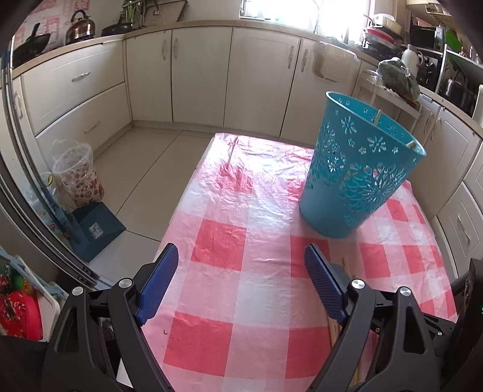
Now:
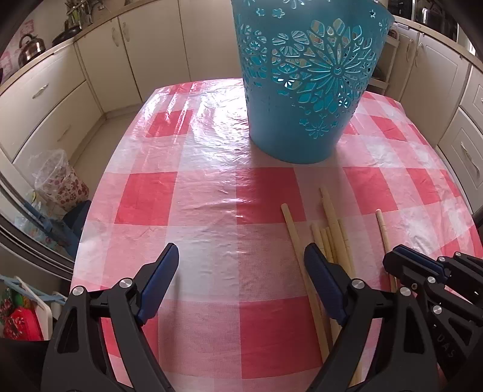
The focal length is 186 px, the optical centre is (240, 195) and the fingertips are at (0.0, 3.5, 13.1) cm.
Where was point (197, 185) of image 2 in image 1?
[263, 243]
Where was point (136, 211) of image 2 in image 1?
[212, 254]
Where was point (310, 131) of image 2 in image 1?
[347, 221]
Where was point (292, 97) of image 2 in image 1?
[346, 200]
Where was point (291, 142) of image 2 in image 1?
[332, 224]
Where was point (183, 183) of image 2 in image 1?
[252, 239]
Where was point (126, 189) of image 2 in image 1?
[200, 232]
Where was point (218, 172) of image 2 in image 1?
[277, 235]
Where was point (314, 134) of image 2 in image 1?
[349, 223]
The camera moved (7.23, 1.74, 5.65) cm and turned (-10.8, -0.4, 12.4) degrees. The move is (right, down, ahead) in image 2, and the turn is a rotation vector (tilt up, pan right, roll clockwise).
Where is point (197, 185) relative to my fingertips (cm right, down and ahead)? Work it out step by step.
Match in image 1: (263, 243)
Lens distortion: small
With the camera's turn undone = (263, 243) rotated by (10.8, 0.4, -12.4) degrees = (269, 201)
Shift in x = 269 - 197 = 72 px
Pixels from centre = 269 - 240 = 29 px
Depth = (focal length * move right - pixels from centre * move ahead) / shift = (186 * 7.23 - 29 * 5.65) / 72 = (1344.78 - 163.85) / 72 = 1180.93 / 72 = 16.4 cm
Right of the camera = (x - centre x) * depth / focal length = (197 - 240) * 16.4 / 186 = -3.8 cm
Down from the camera = (y - centre y) * depth / focal length = (185 - 195) * 16.4 / 186 = -0.9 cm
Offset = (right, down, depth) - fingertips = (-3.8, -0.9, 16.4) - (0.0, 3.5, 13.1) = (-3.8, -4.4, 3.3) cm
Would the fingertips close on that exact spot? no
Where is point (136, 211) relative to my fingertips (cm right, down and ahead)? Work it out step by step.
Match in image 1: (212, 254)
Lens distortion: too large to triangulate
Depth by eye: about 14.4 cm
Right of the camera: about -9.0 cm
Down from the camera: about 1.4 cm
Offset = (right, down, depth) - fingertips = (-9.0, 1.4, 14.4) - (0.0, 3.5, 13.1) = (-9.0, -2.1, 1.3) cm
Would the fingertips close on that exact spot? no
